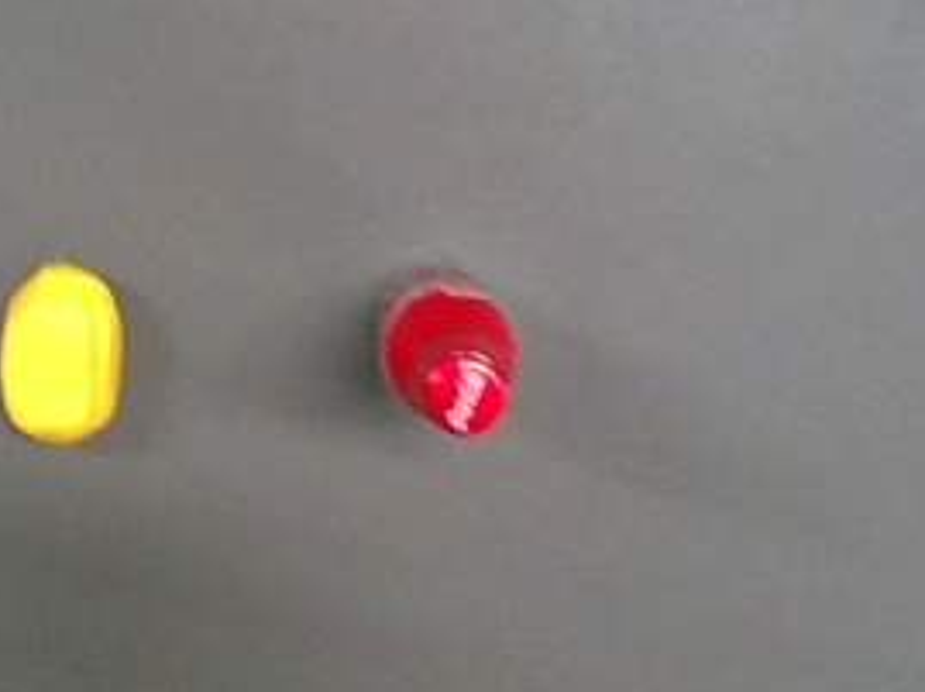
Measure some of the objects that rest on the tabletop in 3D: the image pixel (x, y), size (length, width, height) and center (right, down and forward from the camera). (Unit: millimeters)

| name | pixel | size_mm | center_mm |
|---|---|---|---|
| red bottle | [448, 349] | [46, 35, 186] | [-9, -5, 519] |
| yellow plastic object | [63, 332] | [74, 48, 43] | [-175, 2, 577] |

